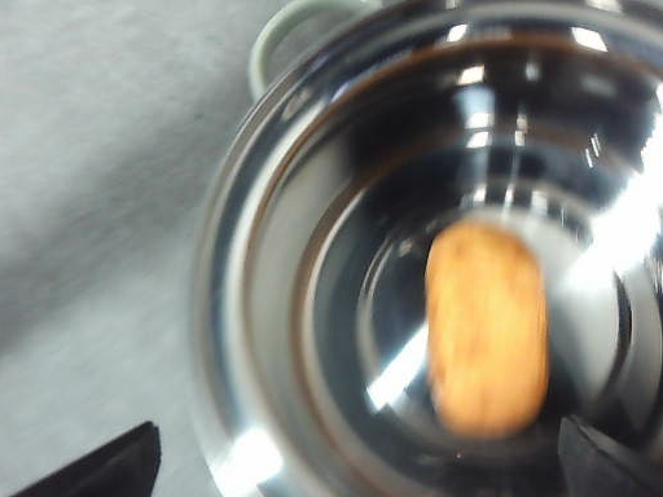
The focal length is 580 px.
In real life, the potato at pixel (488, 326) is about 94 millimeters long.
